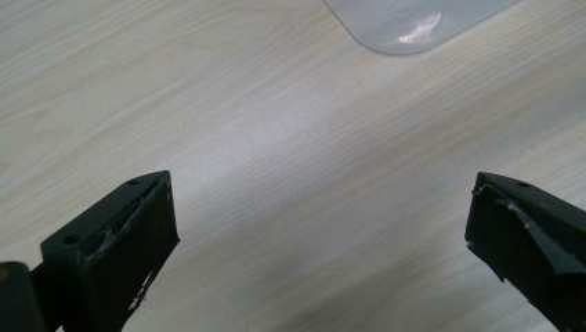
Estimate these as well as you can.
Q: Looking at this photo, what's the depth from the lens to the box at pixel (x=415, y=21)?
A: 154 millimetres
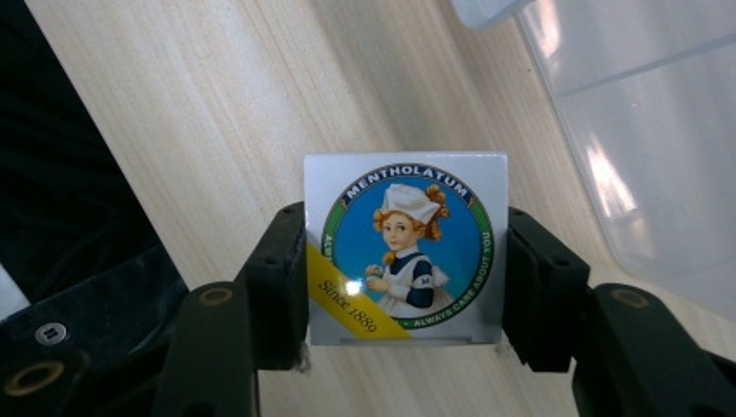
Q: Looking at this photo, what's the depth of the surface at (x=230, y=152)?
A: 151 millimetres
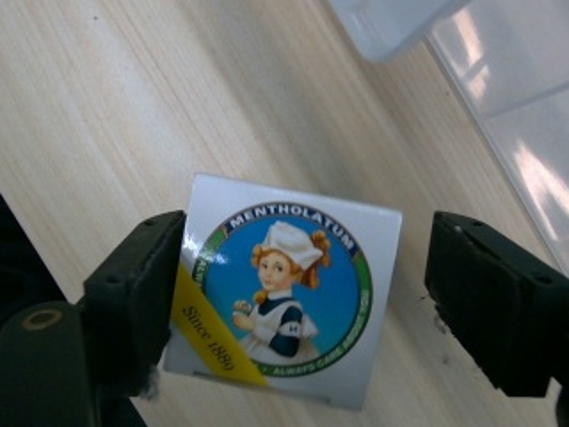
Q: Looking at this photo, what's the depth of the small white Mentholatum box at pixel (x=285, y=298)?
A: 102 millimetres
